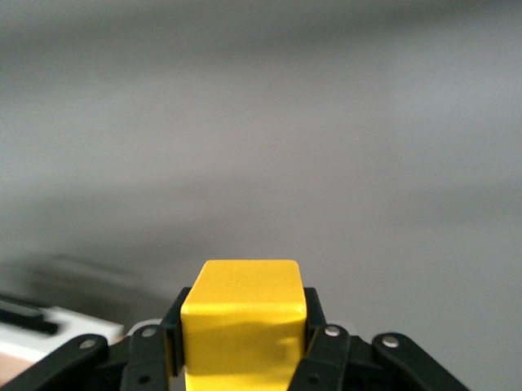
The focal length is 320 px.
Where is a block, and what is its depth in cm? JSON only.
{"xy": [243, 309], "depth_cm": 12.0}
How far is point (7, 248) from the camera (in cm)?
58.7
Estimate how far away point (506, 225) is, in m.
0.470
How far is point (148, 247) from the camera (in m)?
0.552
